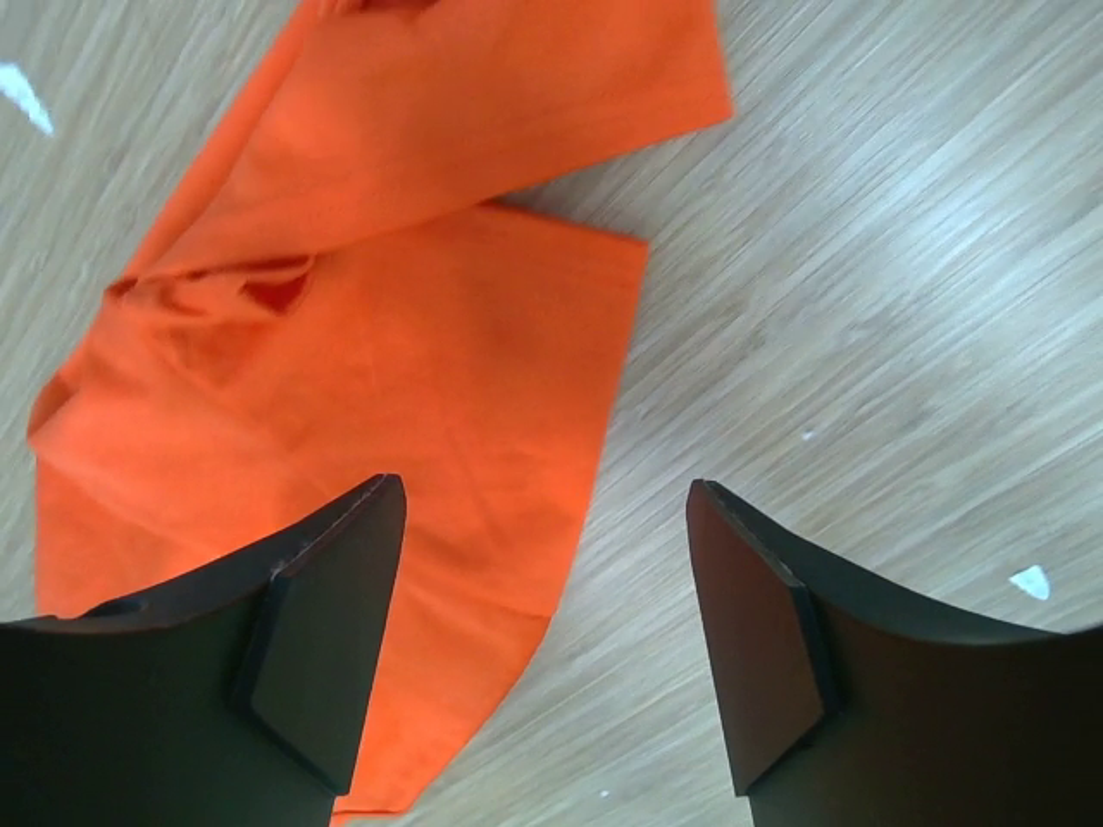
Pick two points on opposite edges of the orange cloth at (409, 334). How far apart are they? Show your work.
Actual size: about 17.0 cm
Endpoints: (179, 187), (599, 455)
Apparent size = sqrt((599 - 179)^2 + (455 - 187)^2) = 498 px
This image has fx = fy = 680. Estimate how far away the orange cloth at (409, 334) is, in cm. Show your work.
Depth = focal length * actual size / apparent size = 680 * 17.0 / 498 = 23.2 cm
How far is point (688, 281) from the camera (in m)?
0.209
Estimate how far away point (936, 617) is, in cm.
7.4
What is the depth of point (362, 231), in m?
0.202
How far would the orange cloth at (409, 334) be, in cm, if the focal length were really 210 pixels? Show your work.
Depth = focal length * actual size / apparent size = 210 * 17.0 / 498 = 7.2 cm
